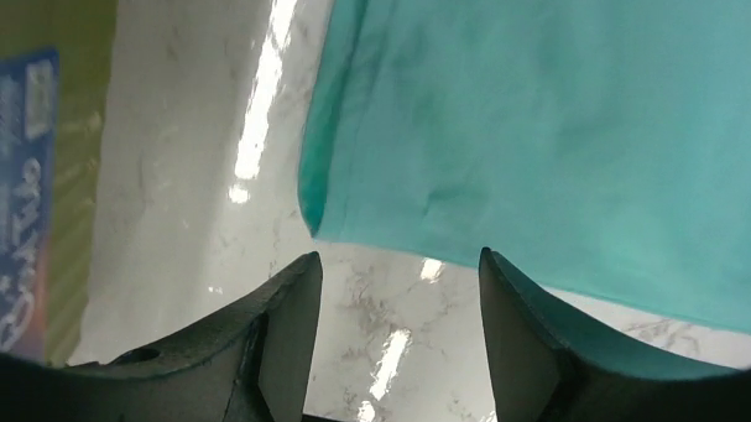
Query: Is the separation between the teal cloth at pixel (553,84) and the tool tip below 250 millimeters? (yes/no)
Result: yes
